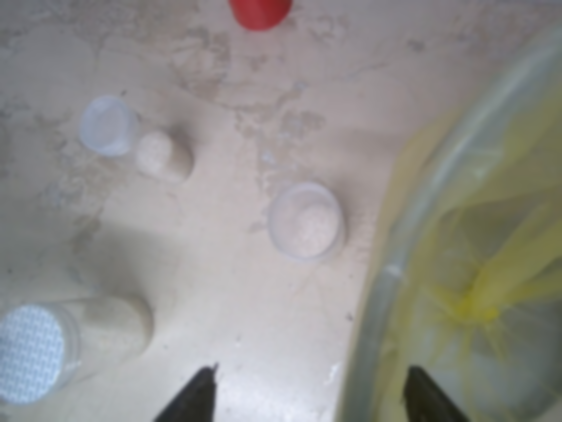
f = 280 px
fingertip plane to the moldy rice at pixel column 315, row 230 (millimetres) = 156
